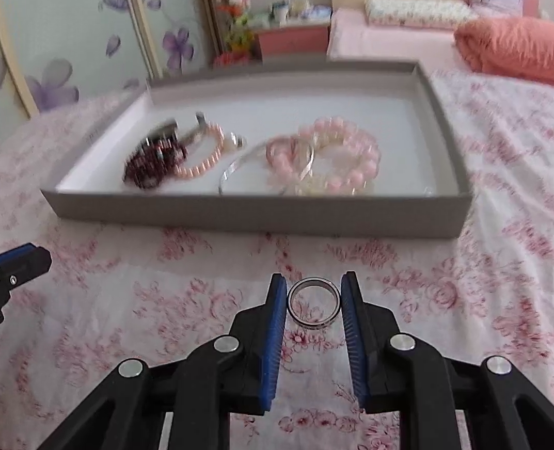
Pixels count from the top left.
**Need depth of the point at (214, 90) from the camera.**
33.6 centimetres.

**Guess how far the bed at (418, 38) is from the lens.**
120.0 centimetres.

**Please report the distance between the lens and the orange pillow at (542, 54).**
66.1 centimetres.

**nearer the camera? the point at (358, 306) or the point at (332, 357)**
The point at (358, 306).

